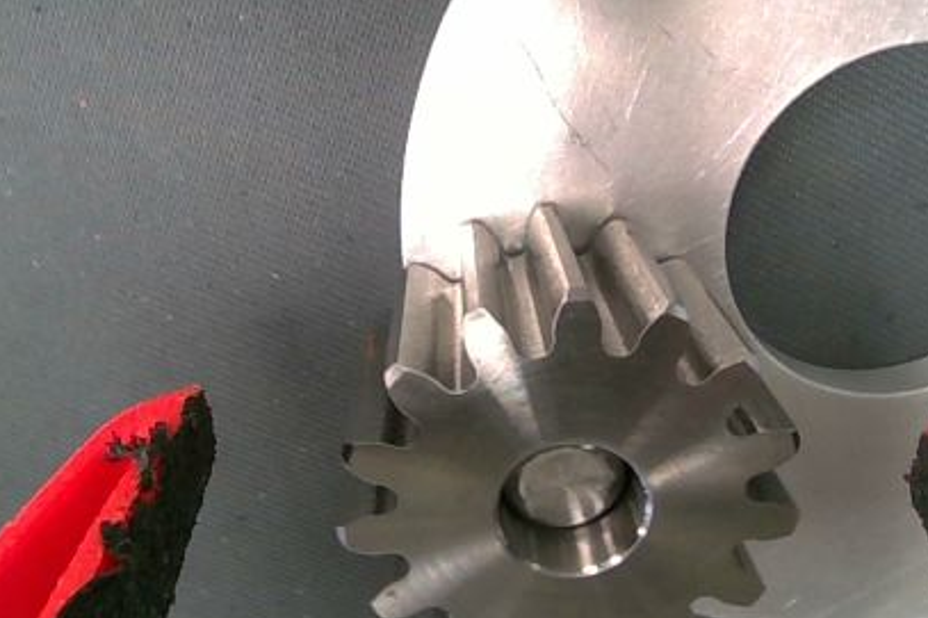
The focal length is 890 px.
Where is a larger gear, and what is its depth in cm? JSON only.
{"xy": [582, 480], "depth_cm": 10.3}
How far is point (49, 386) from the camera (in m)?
0.133
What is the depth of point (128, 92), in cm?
11.9
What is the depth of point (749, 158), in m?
0.125
